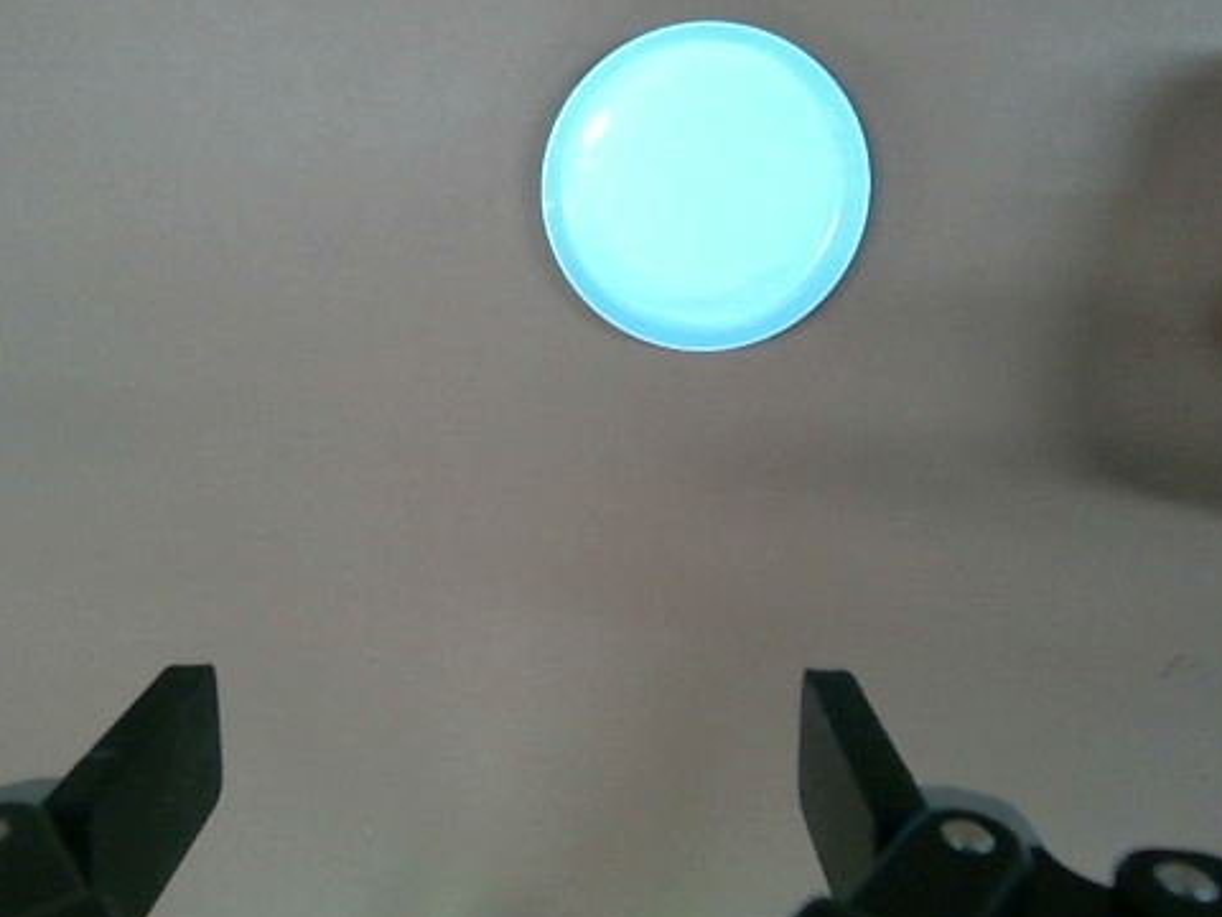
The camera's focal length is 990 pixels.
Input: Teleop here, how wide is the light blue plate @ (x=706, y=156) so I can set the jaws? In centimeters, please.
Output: 18.5
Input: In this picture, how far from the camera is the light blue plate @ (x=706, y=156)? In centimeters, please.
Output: 57.1
